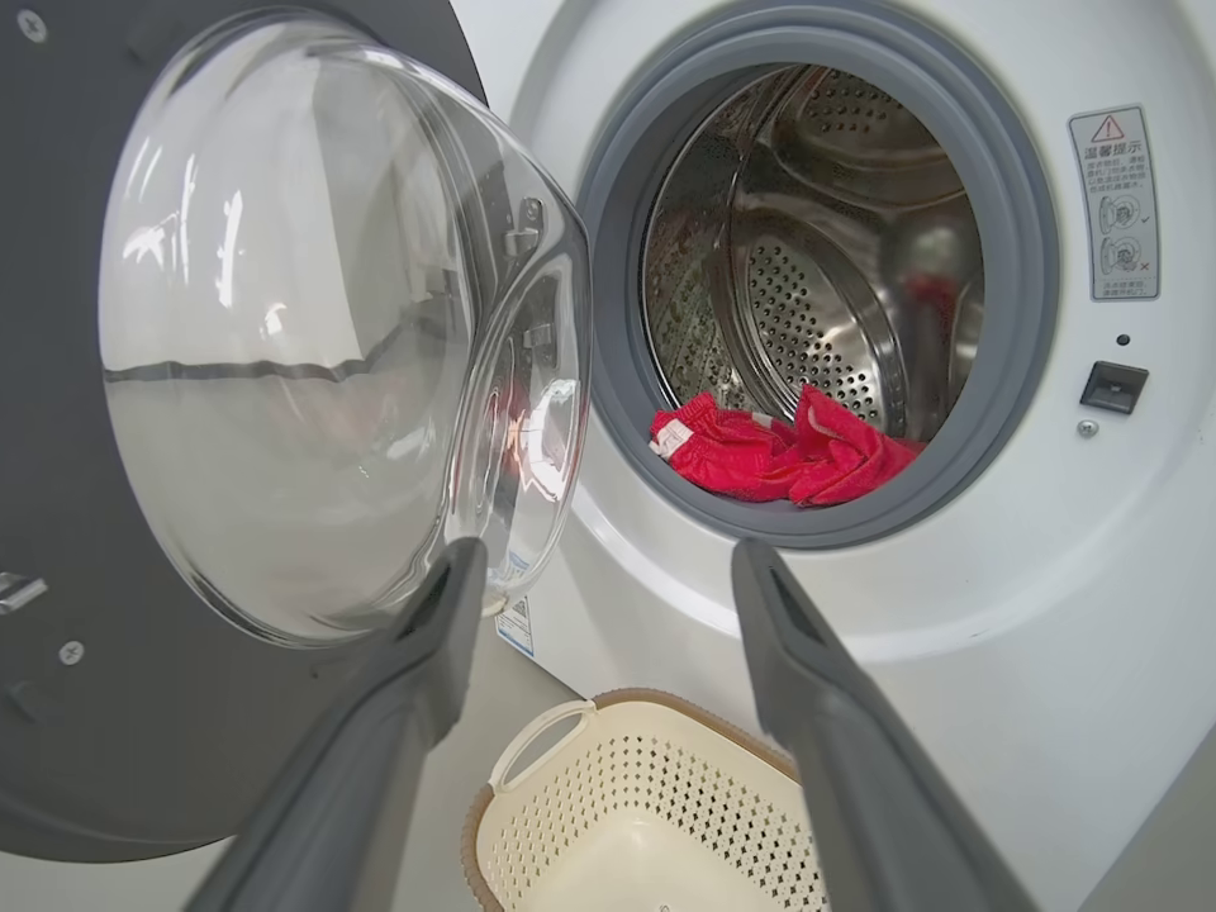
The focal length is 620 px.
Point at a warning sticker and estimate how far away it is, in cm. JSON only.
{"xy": [1110, 134], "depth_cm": 24.7}
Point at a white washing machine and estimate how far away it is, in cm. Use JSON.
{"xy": [1064, 188], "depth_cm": 26.5}
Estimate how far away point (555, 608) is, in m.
0.632
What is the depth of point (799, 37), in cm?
31.2
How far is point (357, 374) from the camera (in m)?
0.265
